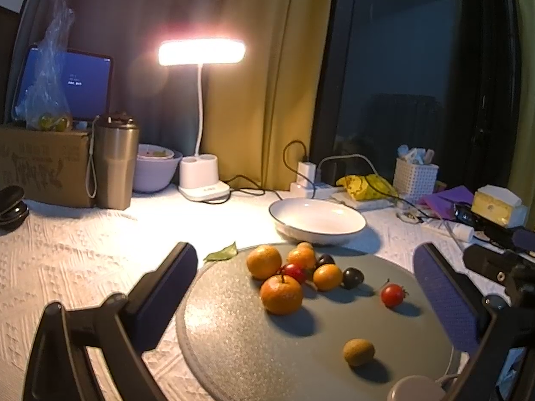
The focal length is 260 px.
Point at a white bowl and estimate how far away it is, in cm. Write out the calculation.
Location: (316, 220)
Edge pixels: (269, 213), (362, 229)
Span in the image = sqrt((362 - 269)^2 + (229 - 213)^2) = 94 px
Actual span: about 17.1 cm
Depth = focal length * actual span / span in the image = 260 * 17.1 / 94 = 47.3 cm
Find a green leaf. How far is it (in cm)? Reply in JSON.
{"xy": [230, 251], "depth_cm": 34.6}
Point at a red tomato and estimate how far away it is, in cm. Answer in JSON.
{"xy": [296, 270], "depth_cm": 29.1}
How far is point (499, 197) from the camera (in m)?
0.47
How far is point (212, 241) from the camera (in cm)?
37.0
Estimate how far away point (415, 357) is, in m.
0.19
